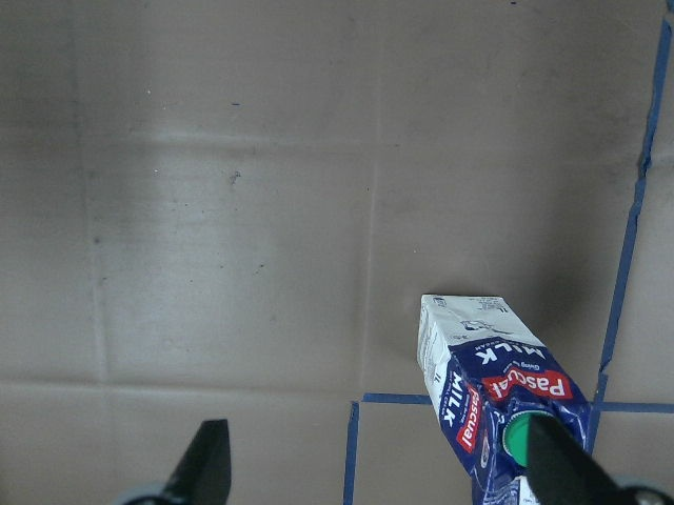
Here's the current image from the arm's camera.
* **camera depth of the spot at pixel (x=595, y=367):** 46.4 cm
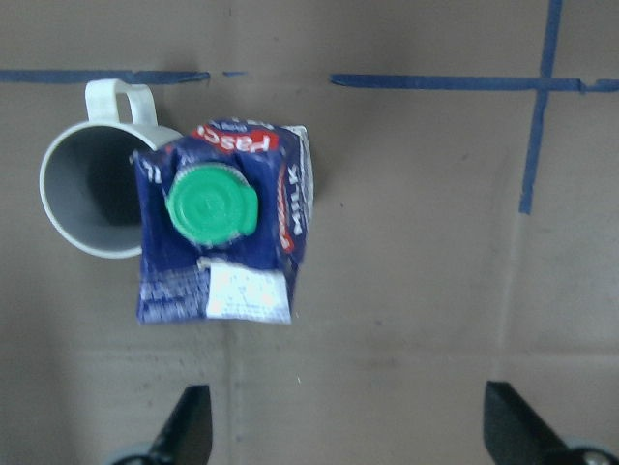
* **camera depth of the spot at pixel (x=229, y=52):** 33.5 cm
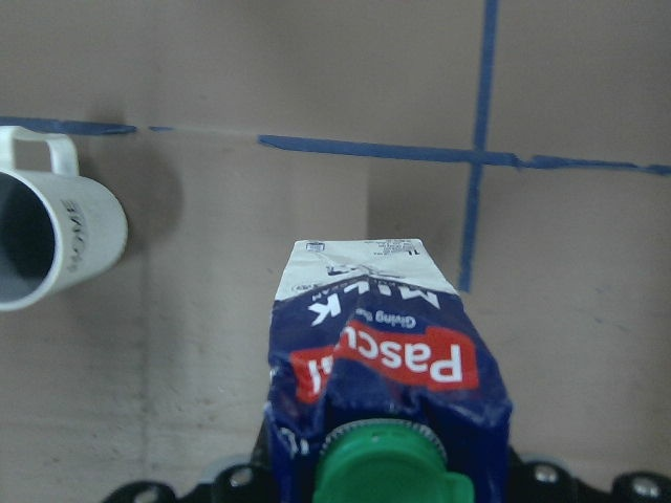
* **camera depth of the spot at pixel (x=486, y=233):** 37.2 cm
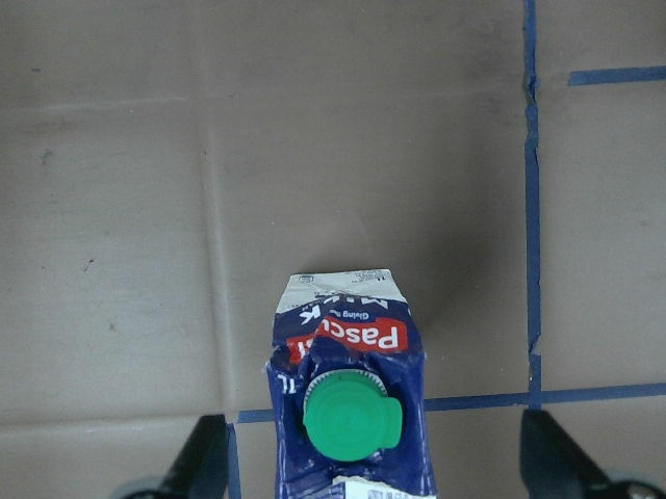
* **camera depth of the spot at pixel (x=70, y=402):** 37.2 cm
